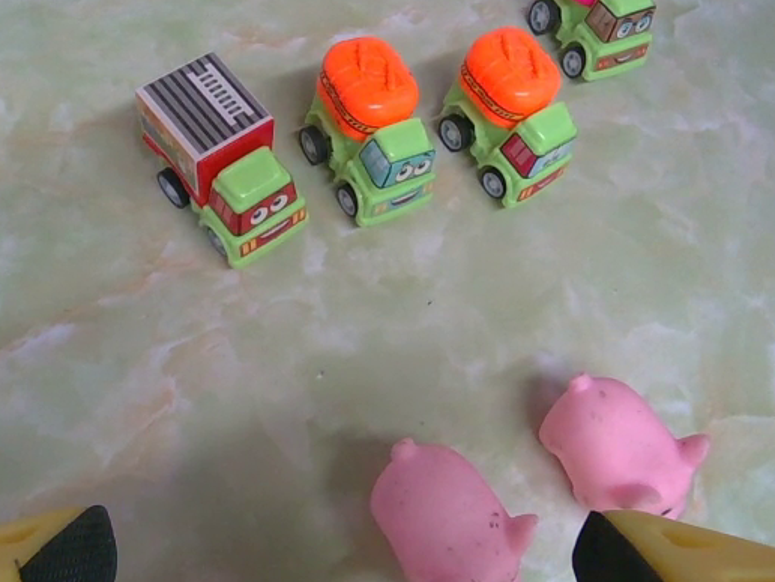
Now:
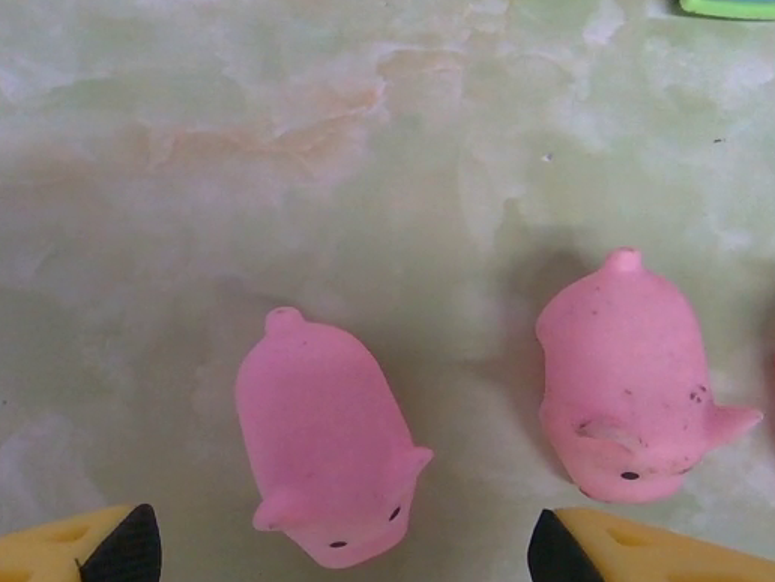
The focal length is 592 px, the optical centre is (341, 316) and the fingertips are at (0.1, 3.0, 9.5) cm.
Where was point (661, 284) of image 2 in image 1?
[437, 455]
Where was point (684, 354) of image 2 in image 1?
[473, 497]
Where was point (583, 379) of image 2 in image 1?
[418, 555]
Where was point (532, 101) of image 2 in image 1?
[290, 338]
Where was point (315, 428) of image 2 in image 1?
out of view
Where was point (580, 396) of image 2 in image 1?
[422, 567]
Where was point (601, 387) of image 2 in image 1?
[432, 554]
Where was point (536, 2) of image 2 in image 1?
[259, 262]
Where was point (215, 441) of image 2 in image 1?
out of view
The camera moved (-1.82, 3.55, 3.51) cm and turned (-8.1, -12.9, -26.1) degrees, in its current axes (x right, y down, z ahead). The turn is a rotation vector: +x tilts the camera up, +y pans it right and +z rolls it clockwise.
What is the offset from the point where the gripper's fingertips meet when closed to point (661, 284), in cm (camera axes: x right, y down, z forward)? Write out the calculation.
Same point in image 1: (437, 455)
Lens distortion: small
With the camera's turn undone = (437, 455) rotated by (8.1, 12.9, 26.1) degrees = (516, 435)
Shift in y = 435 - 284 = 151 px
Pixels from centre = 435 - 316 = 119 px
Depth = (focal length * move down - pixels from centre * move ahead) / shift = (592 * 3.55 - 119 * 3.51) / 151 = (2101.6 - 417.69) / 151 = 1683.91 / 151 = 11.2 cm
Right of the camera = (x - centre x) * depth / focal length = (661 - 341) * 11.2 / 592 = 6.1 cm
Down from the camera = (y - centre y) * depth / focal length = (284 - 316) * 11.2 / 592 = -0.6 cm
Offset = (right, down, depth) - fingertips = (6.1, -0.6, 11.2) - (0.1, 3.0, 9.5) = (6.0, -3.6, 1.7) cm
Between the fingers? no
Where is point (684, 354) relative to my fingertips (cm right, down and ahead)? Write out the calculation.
Same point in image 1: (473, 497)
Lens distortion: small
With the camera's turn undone = (473, 497) rotated by (8.1, 12.9, 26.1) degrees = (530, 489)
Shift in x = 530 - 684 = -154 px
Pixels from centre = 530 - 341 = 189 px
Depth = (focal length * move right - pixels from centre * move ahead) / shift = (592 * (-1.82) - 189 * 3.51) / (-154) = (-1077.44 - 663.39) / (-154) = -1740.83 / (-154) = 11.3 cm
Right of the camera = (x - centre x) * depth / focal length = (684 - 341) * 11.3 / 592 = 6.5 cm
Down from the camera = (y - centre y) * depth / focal length = (354 - 316) * 11.3 / 592 = 0.7 cm
Offset = (right, down, depth) - fingertips = (6.5, 0.7, 11.3) - (0.1, 3.0, 9.5) = (6.4, -2.3, 1.8) cm
Between the fingers? no
